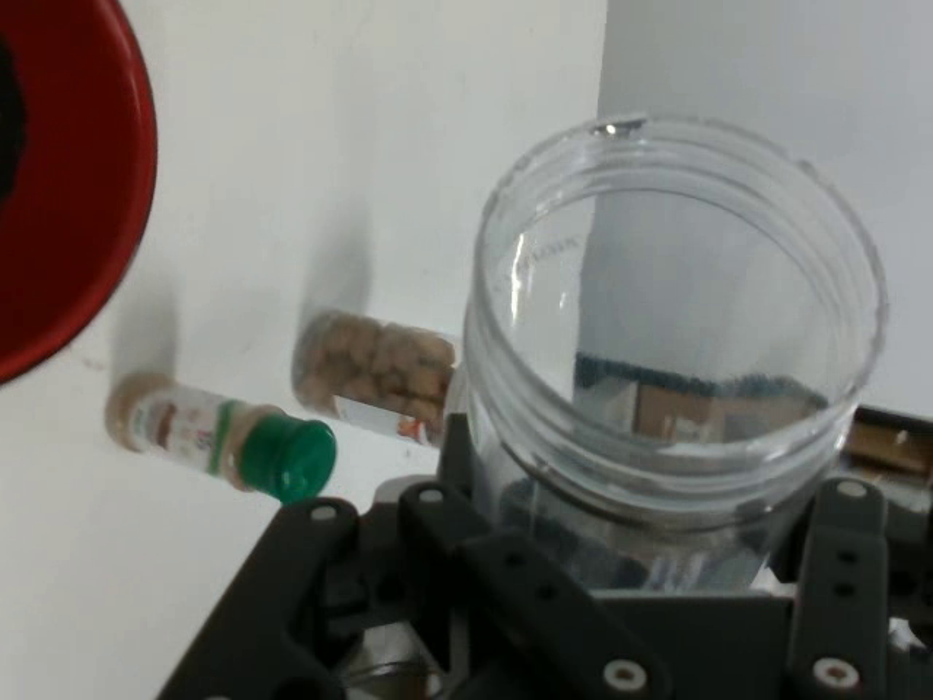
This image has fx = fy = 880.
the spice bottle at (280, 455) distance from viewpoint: 35.4 centimetres.
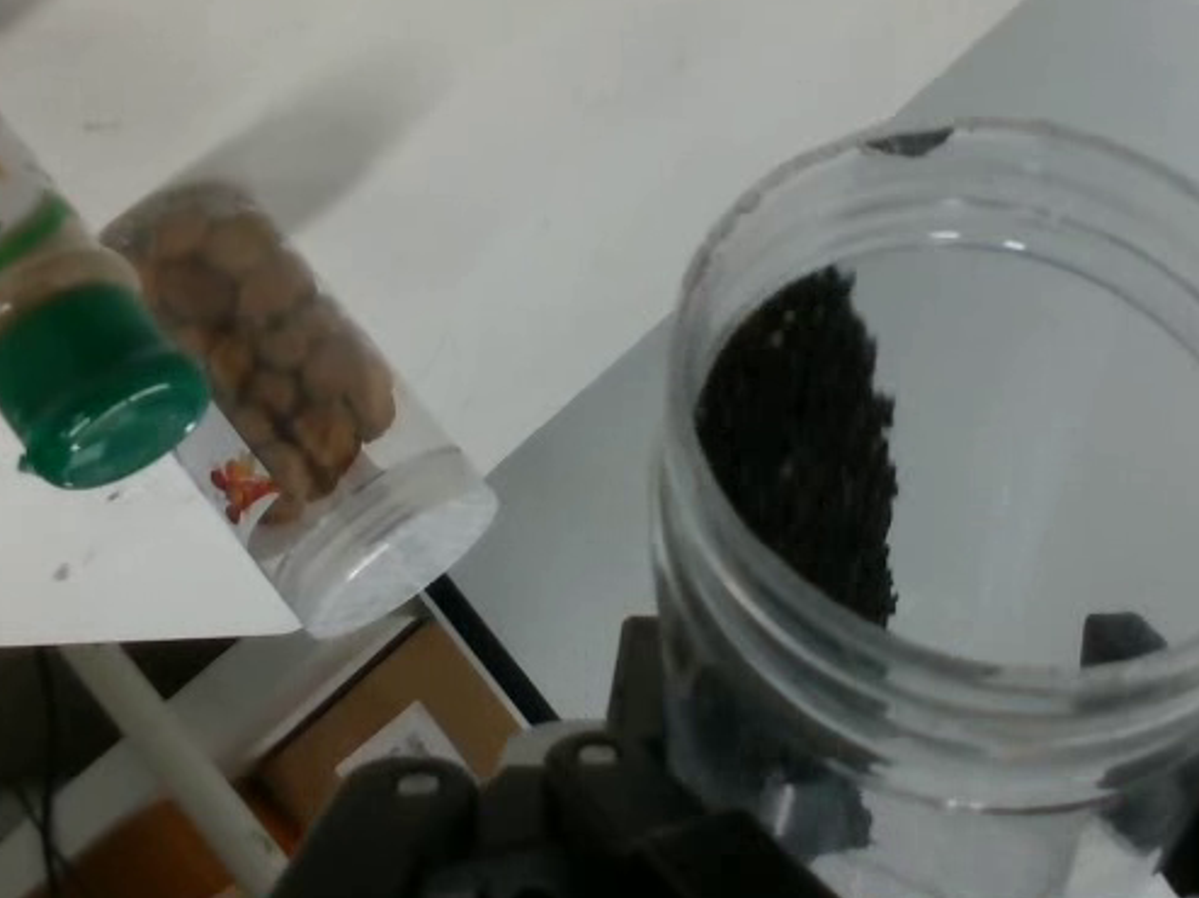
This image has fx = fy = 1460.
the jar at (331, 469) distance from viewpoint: 39.3 centimetres.
